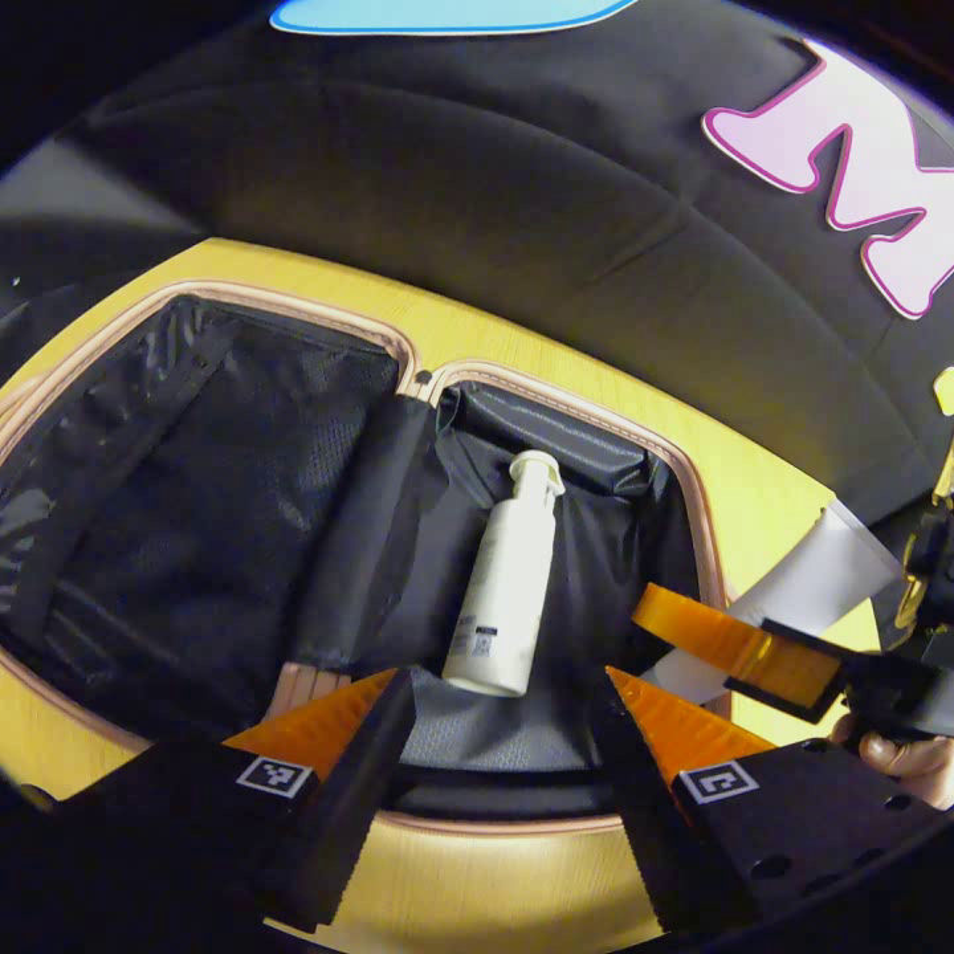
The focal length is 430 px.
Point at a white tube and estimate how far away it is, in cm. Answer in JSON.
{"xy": [493, 640], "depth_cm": 20.6}
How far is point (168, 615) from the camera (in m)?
0.143
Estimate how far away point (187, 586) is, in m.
0.154
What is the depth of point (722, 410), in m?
0.540
